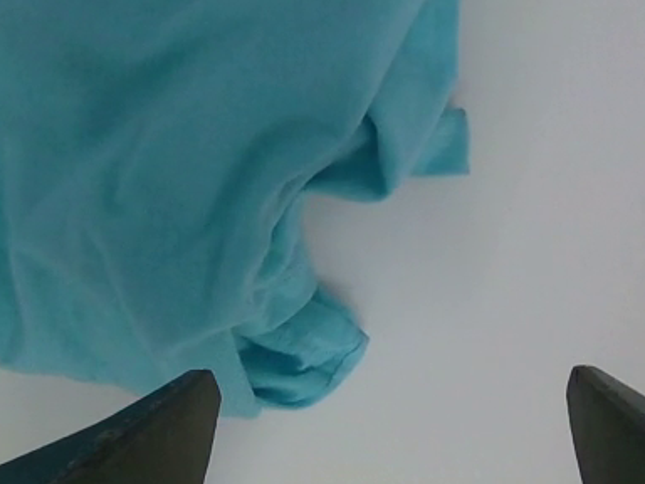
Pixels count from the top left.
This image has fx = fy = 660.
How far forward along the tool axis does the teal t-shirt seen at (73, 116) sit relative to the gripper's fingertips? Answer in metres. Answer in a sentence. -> Looking down the gripper's axis, the fingertips are behind the teal t-shirt seen at (73, 116) by 0.069 metres.
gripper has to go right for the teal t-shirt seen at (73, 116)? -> No.
